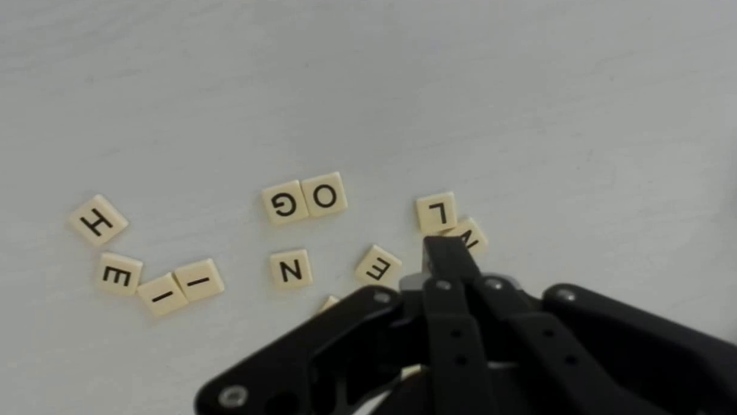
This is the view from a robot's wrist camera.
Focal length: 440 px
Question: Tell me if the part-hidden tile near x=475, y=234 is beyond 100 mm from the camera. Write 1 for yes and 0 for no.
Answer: 1

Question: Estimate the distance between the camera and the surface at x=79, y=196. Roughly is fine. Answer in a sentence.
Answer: The z-distance from the camera to the surface at x=79, y=196 is 200 mm.

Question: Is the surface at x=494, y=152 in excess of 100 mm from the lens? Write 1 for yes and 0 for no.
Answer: 1

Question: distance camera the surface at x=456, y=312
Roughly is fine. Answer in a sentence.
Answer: Along the camera's viewing axis, the surface at x=456, y=312 is 108 mm out.

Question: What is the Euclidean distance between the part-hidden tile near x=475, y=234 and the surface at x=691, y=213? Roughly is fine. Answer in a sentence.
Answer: The distance of the part-hidden tile near x=475, y=234 from the surface at x=691, y=213 is about 120 mm.

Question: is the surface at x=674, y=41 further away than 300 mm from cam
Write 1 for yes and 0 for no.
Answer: 0

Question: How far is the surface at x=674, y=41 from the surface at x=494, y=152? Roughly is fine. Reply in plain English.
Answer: Straight-line distance, the surface at x=674, y=41 to the surface at x=494, y=152: 95 mm.

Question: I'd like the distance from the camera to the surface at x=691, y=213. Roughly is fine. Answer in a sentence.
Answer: The surface at x=691, y=213 appears at a camera distance of 239 mm.

